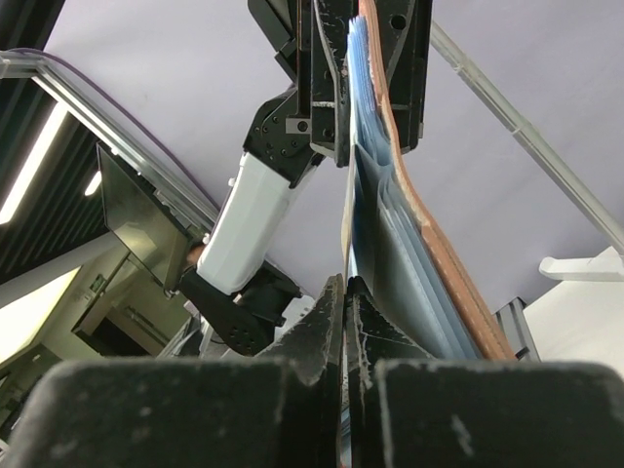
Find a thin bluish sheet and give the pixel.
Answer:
(352, 215)

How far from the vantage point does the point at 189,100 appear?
761 millimetres

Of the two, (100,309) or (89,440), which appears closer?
(89,440)

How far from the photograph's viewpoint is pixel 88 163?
3.966 meters

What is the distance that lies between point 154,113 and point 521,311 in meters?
0.731

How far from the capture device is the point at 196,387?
0.111ft

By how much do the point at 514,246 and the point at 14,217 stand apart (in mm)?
4099

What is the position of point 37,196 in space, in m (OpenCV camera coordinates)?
(-2.282, -0.314, 3.726)

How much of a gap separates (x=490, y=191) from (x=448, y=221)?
0.085 m

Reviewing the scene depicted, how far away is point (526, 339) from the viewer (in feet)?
1.998

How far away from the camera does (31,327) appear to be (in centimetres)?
495.2

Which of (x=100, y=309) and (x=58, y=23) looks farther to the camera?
(x=100, y=309)

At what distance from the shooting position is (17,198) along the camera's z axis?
346.5 centimetres

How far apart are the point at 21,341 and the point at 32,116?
3.051 metres

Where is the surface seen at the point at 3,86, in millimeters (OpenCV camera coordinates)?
(-1909, -920, 2793)

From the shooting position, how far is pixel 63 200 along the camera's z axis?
13.332ft

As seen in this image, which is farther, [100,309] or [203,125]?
[100,309]

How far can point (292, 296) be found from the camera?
1.675ft
